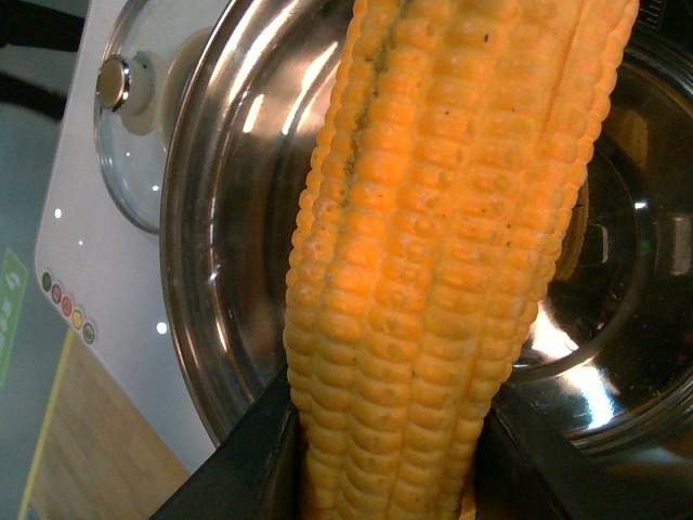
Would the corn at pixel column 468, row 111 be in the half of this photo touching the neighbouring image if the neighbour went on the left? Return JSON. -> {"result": "no"}
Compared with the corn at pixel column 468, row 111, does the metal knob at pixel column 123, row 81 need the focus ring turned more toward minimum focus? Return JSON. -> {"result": "no"}
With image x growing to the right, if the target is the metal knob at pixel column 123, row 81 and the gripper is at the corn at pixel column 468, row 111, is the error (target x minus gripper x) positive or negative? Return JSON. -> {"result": "negative"}
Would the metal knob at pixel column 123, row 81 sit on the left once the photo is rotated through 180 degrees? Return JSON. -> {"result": "no"}
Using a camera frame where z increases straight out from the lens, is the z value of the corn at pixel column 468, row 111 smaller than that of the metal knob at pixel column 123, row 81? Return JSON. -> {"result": "yes"}
